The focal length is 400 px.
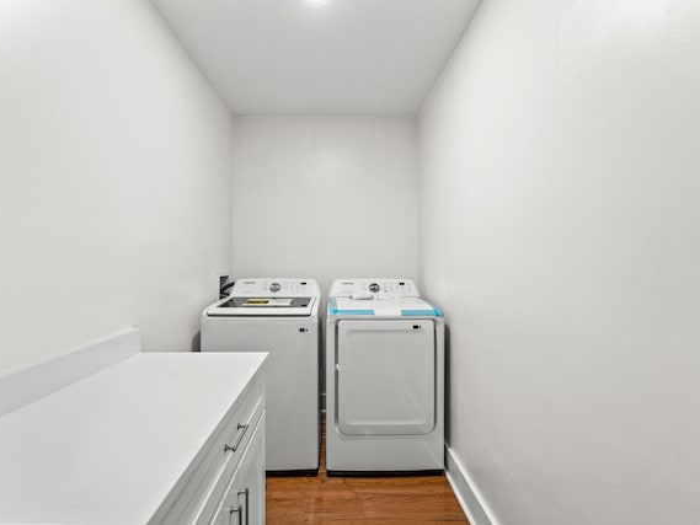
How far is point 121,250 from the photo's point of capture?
1.51m

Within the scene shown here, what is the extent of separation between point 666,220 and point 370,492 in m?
1.96

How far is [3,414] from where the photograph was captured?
0.96m

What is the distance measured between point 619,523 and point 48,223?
1.67m

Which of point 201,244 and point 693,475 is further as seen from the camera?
point 201,244

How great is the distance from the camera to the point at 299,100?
2.87 metres

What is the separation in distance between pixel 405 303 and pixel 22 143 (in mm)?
2123

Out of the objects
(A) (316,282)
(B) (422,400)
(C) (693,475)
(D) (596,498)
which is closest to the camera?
(C) (693,475)

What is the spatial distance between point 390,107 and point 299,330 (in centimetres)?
182

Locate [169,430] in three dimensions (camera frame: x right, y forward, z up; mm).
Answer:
(-395, 866, -367)

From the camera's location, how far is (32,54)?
1.07 meters

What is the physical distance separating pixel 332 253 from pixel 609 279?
7.81 feet

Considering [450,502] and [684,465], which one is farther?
[450,502]

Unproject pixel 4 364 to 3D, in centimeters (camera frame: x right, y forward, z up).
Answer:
(-87, 98, -26)

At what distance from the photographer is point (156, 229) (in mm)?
1817

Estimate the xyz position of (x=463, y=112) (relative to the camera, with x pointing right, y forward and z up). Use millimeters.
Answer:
(583, 2116, 778)

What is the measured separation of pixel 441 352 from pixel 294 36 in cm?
188

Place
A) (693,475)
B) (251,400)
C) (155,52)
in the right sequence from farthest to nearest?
(155,52) → (251,400) → (693,475)

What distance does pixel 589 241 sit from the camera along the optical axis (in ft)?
3.52

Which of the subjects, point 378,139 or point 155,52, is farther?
point 378,139

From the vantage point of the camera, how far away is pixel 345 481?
2284 millimetres

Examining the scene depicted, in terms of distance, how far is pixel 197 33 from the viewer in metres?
2.01

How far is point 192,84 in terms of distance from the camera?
2285 millimetres
